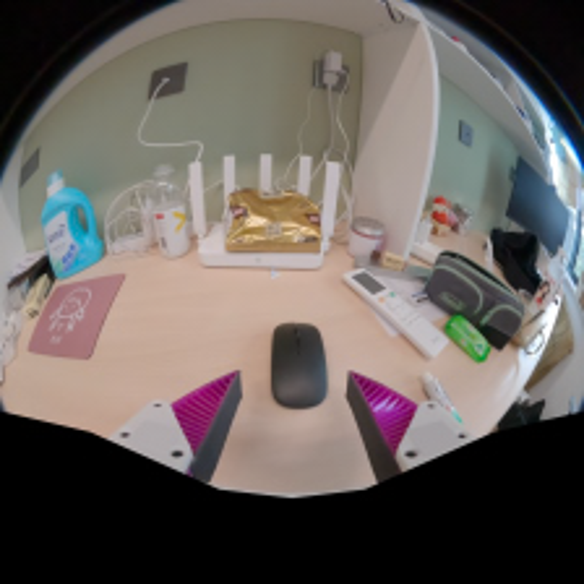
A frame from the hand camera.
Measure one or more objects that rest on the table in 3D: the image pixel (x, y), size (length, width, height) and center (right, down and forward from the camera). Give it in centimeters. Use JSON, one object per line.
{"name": "black computer mouse", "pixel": [298, 366], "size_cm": [9.5, 5.5, 2.5], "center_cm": [0.7, 7.8, 23.6]}

